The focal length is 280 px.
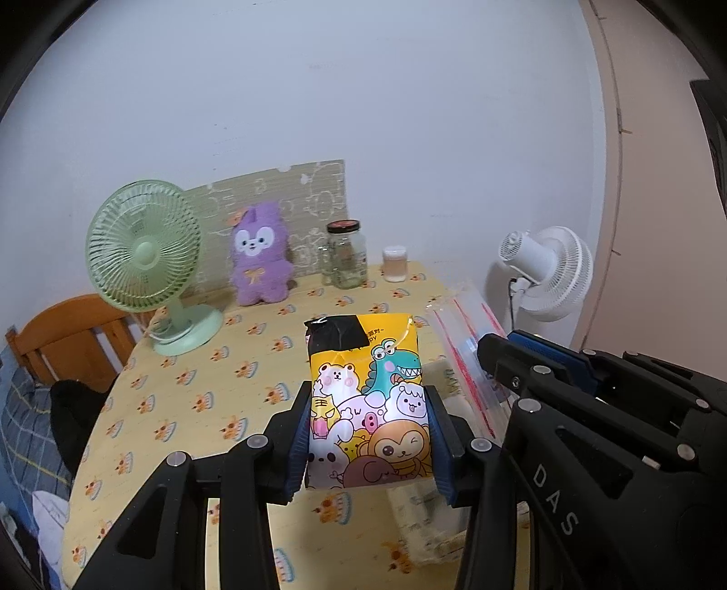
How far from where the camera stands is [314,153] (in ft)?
1.82

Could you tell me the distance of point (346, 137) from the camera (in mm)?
550

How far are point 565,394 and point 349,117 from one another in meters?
0.67

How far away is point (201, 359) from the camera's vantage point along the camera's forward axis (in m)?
0.43

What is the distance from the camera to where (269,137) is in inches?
19.90

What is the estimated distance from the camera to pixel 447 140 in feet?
1.96

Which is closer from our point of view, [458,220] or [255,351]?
[255,351]

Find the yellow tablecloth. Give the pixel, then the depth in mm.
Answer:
(191, 377), 390 mm

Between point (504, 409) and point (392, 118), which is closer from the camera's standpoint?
point (504, 409)

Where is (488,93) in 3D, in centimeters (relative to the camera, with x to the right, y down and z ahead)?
(33.9, -62.4, 53.7)

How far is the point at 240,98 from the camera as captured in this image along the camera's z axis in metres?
0.43

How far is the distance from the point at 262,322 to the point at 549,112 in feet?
3.46

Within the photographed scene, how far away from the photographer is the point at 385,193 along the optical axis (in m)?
0.64

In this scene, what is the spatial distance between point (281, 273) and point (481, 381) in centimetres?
51.3

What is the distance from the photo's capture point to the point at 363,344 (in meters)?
0.11

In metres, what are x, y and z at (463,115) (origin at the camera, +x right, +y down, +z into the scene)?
(0.255, -0.536, 0.565)

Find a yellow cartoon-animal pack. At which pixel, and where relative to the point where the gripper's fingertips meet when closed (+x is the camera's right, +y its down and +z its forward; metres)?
(366, 400), offset (0.000, -0.004, -0.030)

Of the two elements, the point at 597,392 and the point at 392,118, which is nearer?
the point at 597,392

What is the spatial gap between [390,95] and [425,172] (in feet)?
0.73
